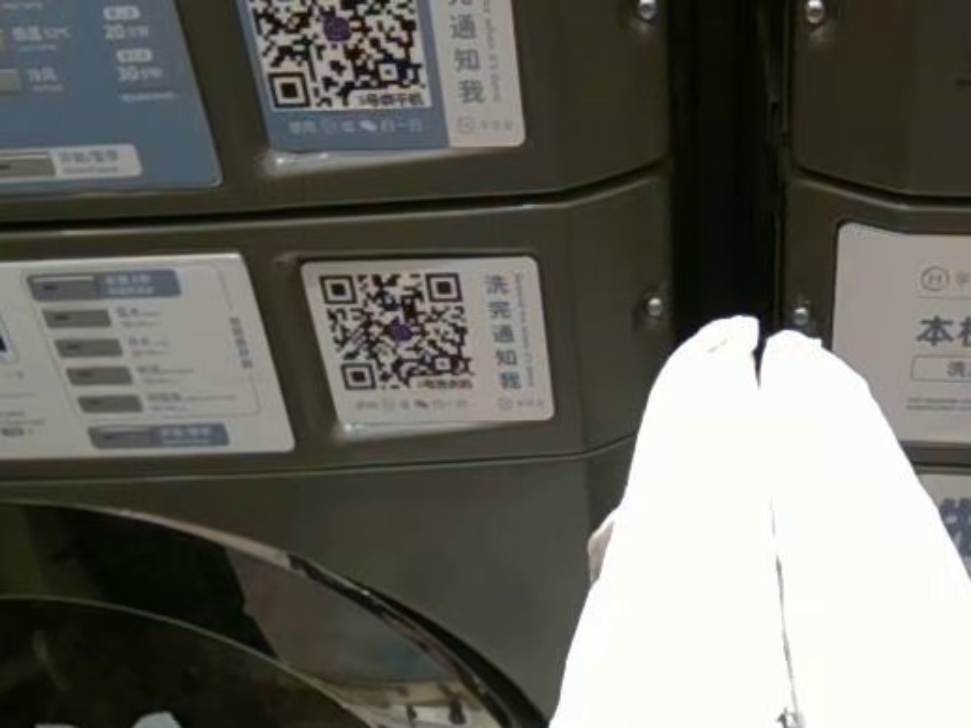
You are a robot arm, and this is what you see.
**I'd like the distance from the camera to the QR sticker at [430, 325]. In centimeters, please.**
~55 cm.

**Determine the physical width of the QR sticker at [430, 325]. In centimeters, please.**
~10 cm.

